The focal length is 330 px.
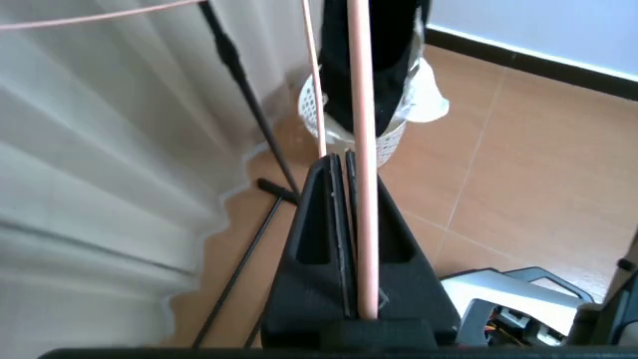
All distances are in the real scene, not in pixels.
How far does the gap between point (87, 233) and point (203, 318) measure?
600mm

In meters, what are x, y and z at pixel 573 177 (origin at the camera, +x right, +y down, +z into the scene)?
(0.955, -0.010, 1.196)

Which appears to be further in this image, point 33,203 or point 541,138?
point 541,138

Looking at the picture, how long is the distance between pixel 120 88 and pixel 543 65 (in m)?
1.552

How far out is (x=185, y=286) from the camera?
1140mm

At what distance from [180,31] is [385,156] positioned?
79.6 cm

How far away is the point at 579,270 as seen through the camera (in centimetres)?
106.0

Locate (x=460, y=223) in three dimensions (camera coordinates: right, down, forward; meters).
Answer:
(0.524, 0.161, 1.184)

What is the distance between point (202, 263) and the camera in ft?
4.119

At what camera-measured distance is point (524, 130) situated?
4.285 feet

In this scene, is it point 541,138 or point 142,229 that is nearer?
point 142,229

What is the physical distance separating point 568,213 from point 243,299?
1201mm

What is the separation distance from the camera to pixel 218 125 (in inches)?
44.95

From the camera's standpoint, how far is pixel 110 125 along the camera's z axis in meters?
0.718

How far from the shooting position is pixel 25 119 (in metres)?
0.545

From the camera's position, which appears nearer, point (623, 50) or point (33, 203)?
point (33, 203)

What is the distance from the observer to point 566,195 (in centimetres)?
116.9

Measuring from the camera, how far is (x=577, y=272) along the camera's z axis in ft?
3.470

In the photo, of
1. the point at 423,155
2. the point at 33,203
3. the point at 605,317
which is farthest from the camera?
the point at 423,155

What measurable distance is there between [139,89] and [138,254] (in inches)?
17.49

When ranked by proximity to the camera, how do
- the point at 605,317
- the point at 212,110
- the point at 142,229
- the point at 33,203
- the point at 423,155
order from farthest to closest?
the point at 423,155
the point at 212,110
the point at 142,229
the point at 33,203
the point at 605,317

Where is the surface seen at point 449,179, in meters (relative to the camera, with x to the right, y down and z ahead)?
(0.516, 0.000, 1.264)

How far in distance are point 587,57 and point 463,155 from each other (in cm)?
60.5
